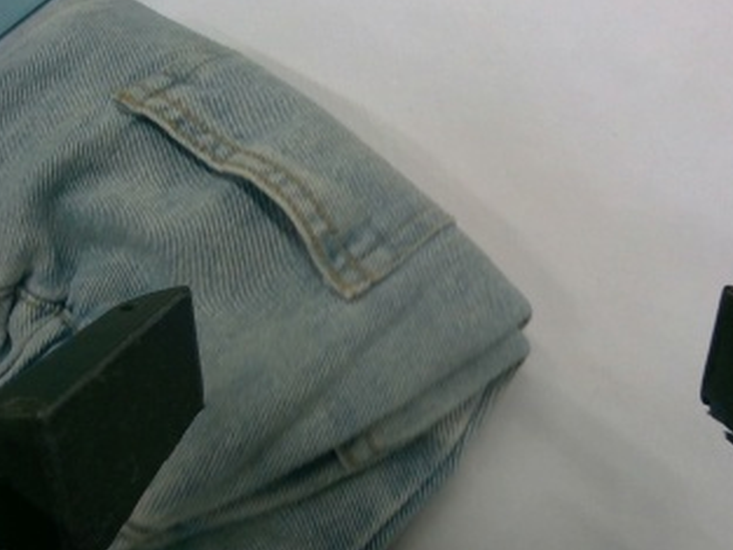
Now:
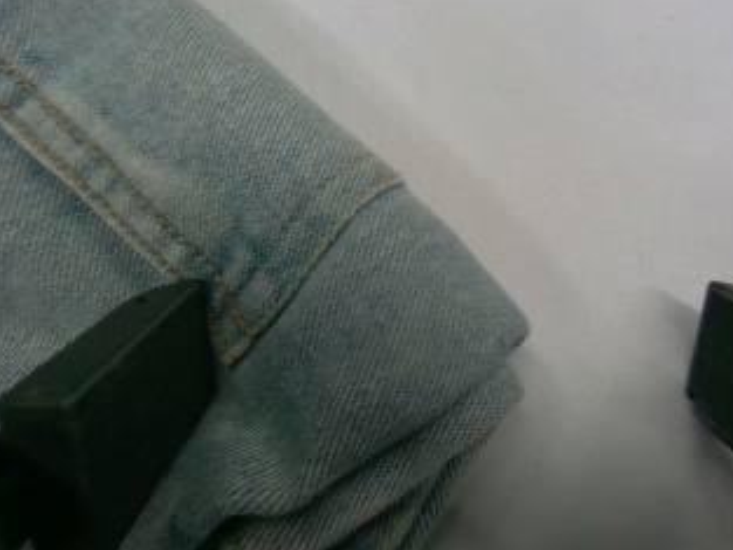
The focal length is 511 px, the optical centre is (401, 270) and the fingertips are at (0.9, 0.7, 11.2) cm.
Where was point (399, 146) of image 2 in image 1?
[451, 200]
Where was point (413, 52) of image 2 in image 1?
[456, 144]
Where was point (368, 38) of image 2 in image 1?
[425, 134]
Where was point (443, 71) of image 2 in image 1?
[476, 156]
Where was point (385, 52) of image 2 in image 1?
[436, 143]
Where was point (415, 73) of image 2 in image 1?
[458, 157]
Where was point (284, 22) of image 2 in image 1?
[367, 122]
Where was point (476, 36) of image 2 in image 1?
[497, 135]
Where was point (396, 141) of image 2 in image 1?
[447, 201]
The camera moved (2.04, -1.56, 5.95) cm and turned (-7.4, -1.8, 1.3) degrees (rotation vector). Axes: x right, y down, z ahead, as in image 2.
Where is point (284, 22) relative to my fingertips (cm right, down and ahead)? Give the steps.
In image 1: (367, 122)
Lens distortion: small
With the camera's turn undone = (367, 122) rotated by (7.4, 1.8, -1.3) degrees = (378, 48)
Shift in x = 378 - 284 = 94 px
Pixels from centre = 378 - 401 = -23 px
Depth = (focal length * move right - pixels from centre * move ahead) / shift = (511 * 2.04 - (-23) * 5.95) / 94 = (1042.44 - (-136.85)) / 94 = 1179.29 / 94 = 12.5 cm
Right of the camera = (x - centre x) * depth / focal length = (284 - 401) * 12.5 / 511 = -2.9 cm
Down from the camera = (y - centre y) * depth / focal length = (22 - 270) * 12.5 / 511 = -6.1 cm
From the fingertips = (right, down, depth) - fingertips = (-2.9, -6.1, 12.5) - (0.9, 0.7, 11.2) = (-3.8, -6.8, 1.3) cm
If I closed now, would that point be between the fingertips? no
